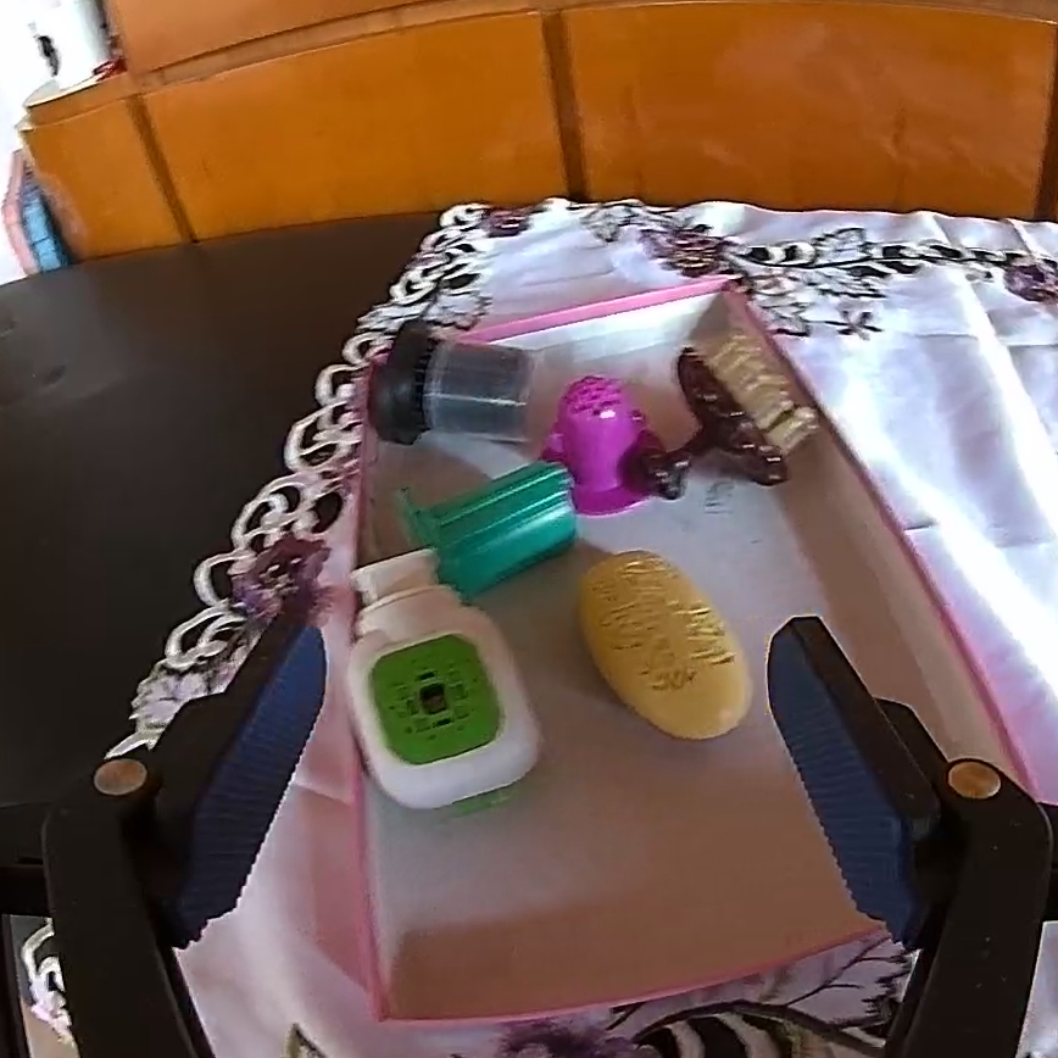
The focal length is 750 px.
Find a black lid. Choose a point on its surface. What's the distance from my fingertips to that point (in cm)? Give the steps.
Where the fingertips would meet: at (542, 619), depth: about 13.1 cm
Black lid: at (397, 389), depth: about 32.2 cm
Ahead = object depth - fingertip depth = 32.2 - 13.1 = 19.1 cm
Right of the fingertips: about -6.3 cm
Down from the fingertips: about -5.0 cm
Total distance = sqrt(ahead^2 + right^2 + down^2) = sqrt(19.1^2 + (-6.3)^2 + (-5.0)^2) = 20.7 cm
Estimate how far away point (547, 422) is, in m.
0.351
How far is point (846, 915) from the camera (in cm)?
16.9
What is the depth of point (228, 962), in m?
0.181
